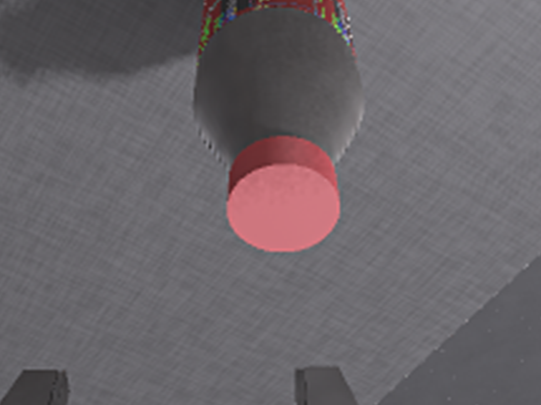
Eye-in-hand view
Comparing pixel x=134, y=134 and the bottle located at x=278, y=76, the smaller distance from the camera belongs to the bottle located at x=278, y=76.
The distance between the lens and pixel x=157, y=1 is 36.0 cm.
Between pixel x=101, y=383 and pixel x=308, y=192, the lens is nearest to pixel x=308, y=192.
